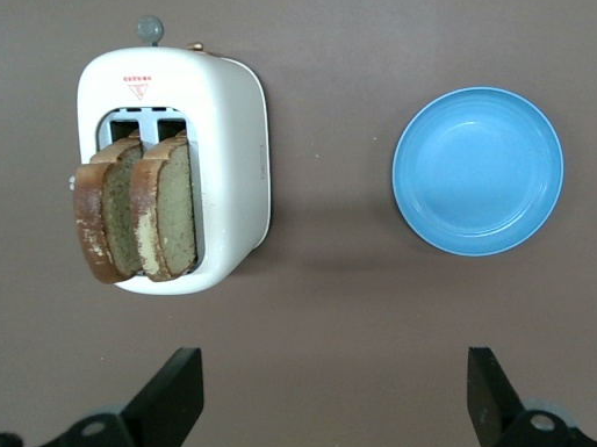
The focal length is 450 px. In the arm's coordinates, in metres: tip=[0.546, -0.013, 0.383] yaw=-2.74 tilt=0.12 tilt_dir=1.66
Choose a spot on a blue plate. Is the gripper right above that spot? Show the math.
Blue plate: at (479, 158)
Going straight down, the gripper lands at: (368, 173)
Offset right in the image ≈ 0.132 m
Offset up in the image ≈ 0.018 m
Image right, in the arm's axes = (cos(yaw), sin(yaw)) = (cos(-2.74), sin(-2.74)) = (-0.920, -0.391)
Image up, in the arm's axes = (-sin(yaw), cos(yaw)) = (0.391, -0.920)
Move = offset right × image right + offset up × image up = 0.132 × (-0.920, -0.391) + 0.018 × (0.391, -0.920) = (-0.114, -0.068) m
New position = tip + move = (0.546, -0.013) + (-0.114, -0.068) = (0.432, -0.081) m
Distance to move = √((-0.114)² + (-0.068)²) = 0.133 m
Lined up (within 0.02 m)? 0.133 ≥ 0.02, so no
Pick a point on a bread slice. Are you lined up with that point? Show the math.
Bread slice: at (101, 181)
Going straight down, the gripper lands at: (368, 173)
Offset right in the image ≈ -0.188 m
Offset up in the image ≈ 0.036 m
Image right, in the arm's axes = (cos(yaw), sin(yaw)) = (cos(-2.74), sin(-2.74)) = (-0.920, -0.391)
Image up, in the arm's axes = (-sin(yaw), cos(yaw)) = (0.391, -0.920)
Move = offset right × image right + offset up × image up = -0.188 × (-0.920, -0.391) + 0.036 × (0.391, -0.920) = (0.187, 0.040) m
New position = tip + move = (0.546, -0.013) + (0.187, 0.040) = (0.733, 0.027) m
Distance to move = √(0.187² + 0.040²) = 0.191 m
Lined up (within 0.02 m)? 0.191 ≥ 0.02, so no
